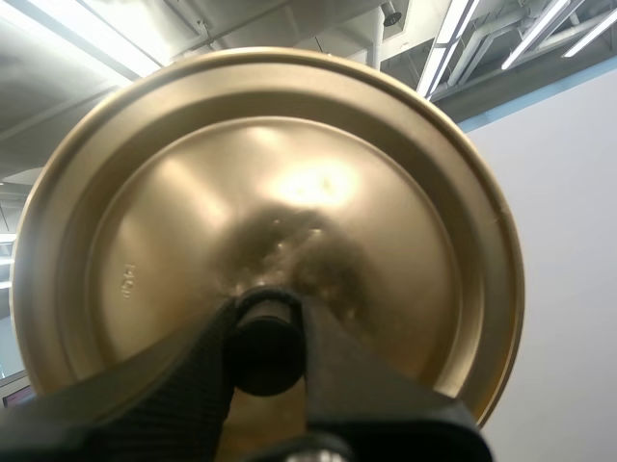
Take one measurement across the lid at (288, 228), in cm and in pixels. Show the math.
True size: about 16.9 cm
Endpoints: (26, 211), (517, 244)
Size in the image = sqrt((517 - 26)^2 + (244 - 211)^2) = 492 px
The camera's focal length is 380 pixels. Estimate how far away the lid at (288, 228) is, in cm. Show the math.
Distance = focal length * true size / size in the image = 380 * 16.9 / 492 = 13.1 cm
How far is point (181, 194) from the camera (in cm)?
13.3
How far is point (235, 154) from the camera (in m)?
0.133
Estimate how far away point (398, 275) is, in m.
0.137
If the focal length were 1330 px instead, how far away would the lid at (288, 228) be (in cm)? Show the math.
Distance = focal length * true size / size in the image = 1330 * 16.9 / 492 = 45.7 cm
